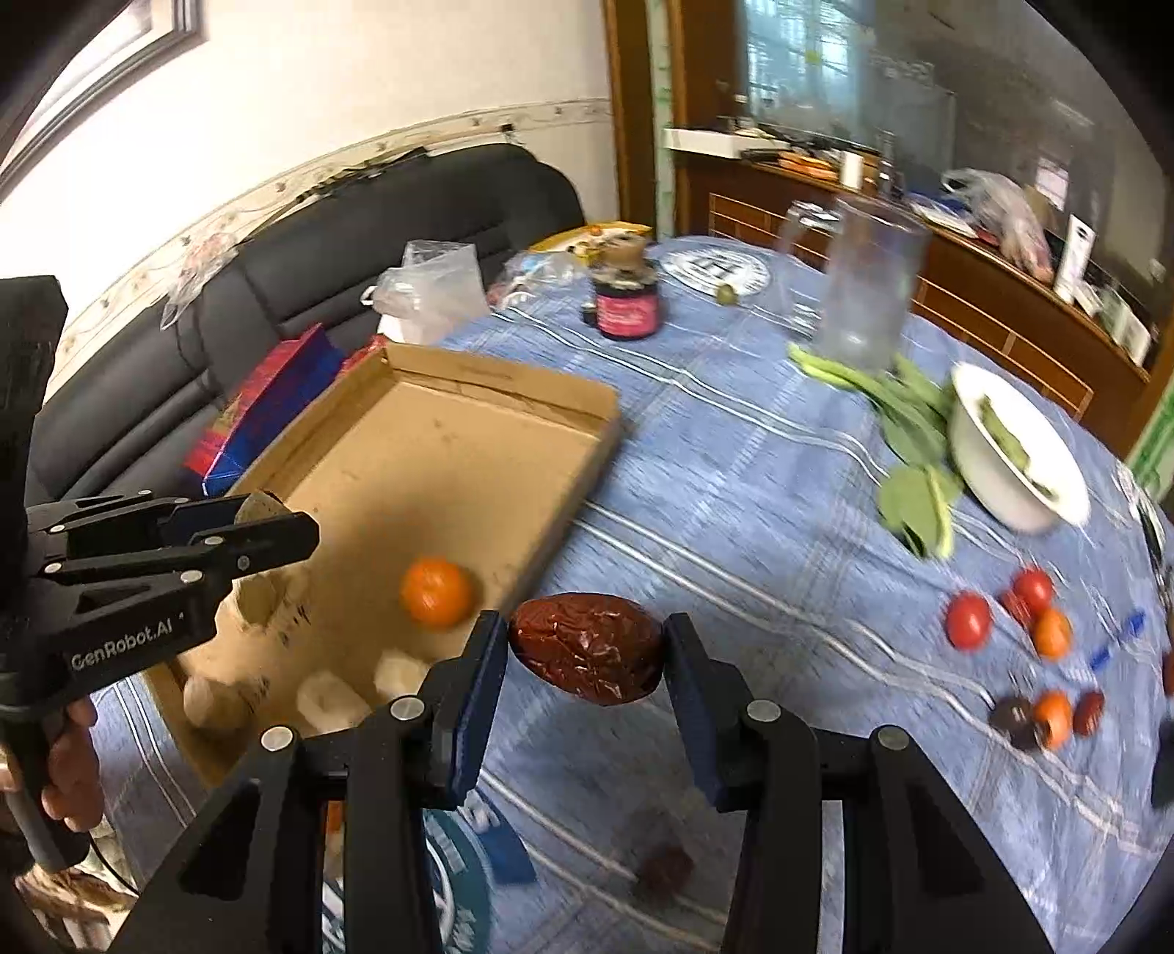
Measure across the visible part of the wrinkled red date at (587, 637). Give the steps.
Real size ~ 2.7 cm
Endpoints: (580, 698), (593, 593)
Size in pixels = sqrt((593 - 580)**2 + (698 - 593)**2) = 106 px
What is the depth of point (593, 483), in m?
0.25
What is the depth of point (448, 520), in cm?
24.8
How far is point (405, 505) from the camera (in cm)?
25.8
